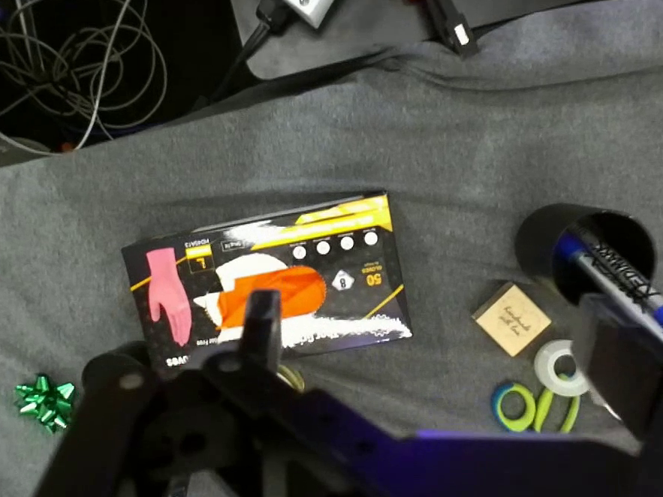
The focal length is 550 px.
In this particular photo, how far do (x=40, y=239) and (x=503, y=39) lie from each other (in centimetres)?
47.2

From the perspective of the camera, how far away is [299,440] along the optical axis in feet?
0.280

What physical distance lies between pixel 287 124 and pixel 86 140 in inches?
34.77

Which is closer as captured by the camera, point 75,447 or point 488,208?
point 75,447

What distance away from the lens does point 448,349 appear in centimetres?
54.8

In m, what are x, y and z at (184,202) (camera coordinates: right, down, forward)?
(-0.142, -0.045, 0.531)

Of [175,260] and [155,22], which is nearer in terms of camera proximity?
[175,260]

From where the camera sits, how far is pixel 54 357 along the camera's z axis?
1.839ft

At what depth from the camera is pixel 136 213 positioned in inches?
21.07

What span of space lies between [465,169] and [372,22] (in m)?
0.158

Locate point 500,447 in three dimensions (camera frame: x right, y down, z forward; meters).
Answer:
(0.029, 0.034, 0.094)

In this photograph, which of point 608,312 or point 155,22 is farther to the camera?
point 155,22

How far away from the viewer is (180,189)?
1.736 ft

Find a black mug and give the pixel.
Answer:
[536, 242]

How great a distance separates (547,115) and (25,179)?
0.500 meters

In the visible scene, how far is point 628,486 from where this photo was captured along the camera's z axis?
3.03 inches

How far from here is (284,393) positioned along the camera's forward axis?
3.90 inches

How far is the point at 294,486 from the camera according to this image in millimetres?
97
